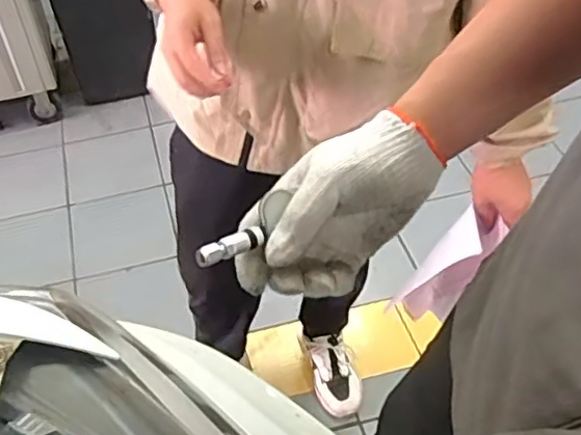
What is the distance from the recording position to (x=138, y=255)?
195.6 cm

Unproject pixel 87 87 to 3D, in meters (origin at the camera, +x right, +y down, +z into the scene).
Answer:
(-0.757, -0.482, 2.293)

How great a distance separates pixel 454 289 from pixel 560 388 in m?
0.747

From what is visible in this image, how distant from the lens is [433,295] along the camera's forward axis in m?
1.046

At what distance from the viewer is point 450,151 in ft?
1.484

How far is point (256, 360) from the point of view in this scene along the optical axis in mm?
1557

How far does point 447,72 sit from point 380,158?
77 millimetres

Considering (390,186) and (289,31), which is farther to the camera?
(289,31)

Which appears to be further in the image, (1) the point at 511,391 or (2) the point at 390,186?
(2) the point at 390,186

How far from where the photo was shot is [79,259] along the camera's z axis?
1.923 meters

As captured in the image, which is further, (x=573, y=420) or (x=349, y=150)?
(x=349, y=150)

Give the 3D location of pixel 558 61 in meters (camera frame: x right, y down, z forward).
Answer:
(0.171, -0.100, 0.429)

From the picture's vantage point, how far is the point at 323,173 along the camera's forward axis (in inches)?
16.14

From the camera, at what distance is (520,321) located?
33.7 cm

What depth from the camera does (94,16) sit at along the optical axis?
2.128 meters

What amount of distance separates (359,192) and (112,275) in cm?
145.8

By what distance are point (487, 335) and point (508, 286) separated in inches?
1.44

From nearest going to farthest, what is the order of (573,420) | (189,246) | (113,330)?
(573,420), (113,330), (189,246)

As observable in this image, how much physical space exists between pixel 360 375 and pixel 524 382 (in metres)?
1.191

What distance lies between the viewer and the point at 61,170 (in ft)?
6.909

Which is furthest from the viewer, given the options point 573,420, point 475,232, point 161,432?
point 475,232

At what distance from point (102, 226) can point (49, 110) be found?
1.964 ft

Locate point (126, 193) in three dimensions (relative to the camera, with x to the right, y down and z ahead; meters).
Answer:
(-0.544, -0.078, 2.027)
